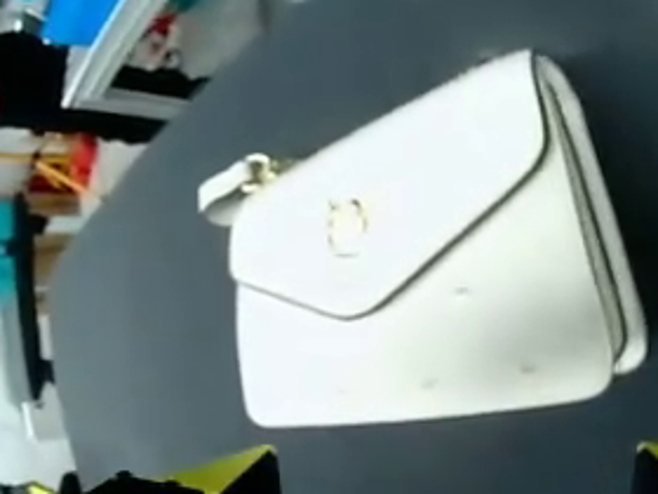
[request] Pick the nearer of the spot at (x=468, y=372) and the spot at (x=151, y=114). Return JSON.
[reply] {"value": "spot at (x=468, y=372)"}
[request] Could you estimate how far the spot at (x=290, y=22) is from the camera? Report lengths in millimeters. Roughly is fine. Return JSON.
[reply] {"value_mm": 354}
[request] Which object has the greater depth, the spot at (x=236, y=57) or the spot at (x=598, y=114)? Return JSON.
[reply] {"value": "spot at (x=236, y=57)"}
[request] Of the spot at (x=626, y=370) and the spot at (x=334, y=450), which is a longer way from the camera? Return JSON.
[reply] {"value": "spot at (x=334, y=450)"}
